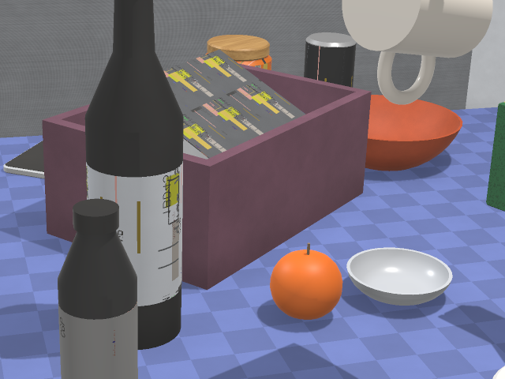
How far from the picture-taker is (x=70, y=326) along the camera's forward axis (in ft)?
2.212

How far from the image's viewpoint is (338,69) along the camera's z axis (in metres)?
1.319

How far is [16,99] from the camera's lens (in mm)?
1597

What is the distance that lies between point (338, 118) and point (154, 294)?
1.120ft

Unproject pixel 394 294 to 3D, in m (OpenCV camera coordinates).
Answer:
(0.123, 0.090, 0.883)

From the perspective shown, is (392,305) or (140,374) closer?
(140,374)

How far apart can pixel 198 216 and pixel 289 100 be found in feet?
0.985

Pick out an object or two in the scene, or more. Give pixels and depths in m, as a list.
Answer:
- bowl (398, 275): 0.958 m

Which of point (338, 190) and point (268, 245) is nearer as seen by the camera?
point (268, 245)

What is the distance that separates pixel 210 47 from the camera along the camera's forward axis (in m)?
1.233

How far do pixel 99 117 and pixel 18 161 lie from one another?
0.456m

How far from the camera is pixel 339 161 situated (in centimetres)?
109.2

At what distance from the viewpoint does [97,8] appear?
158.2 cm

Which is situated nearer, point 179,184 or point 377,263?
point 179,184

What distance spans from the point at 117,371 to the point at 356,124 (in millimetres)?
502

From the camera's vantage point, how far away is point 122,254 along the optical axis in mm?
673

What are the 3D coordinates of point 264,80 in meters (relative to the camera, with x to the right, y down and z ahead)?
(0.014, -0.126, 1.176)

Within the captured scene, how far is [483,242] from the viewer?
104.7cm
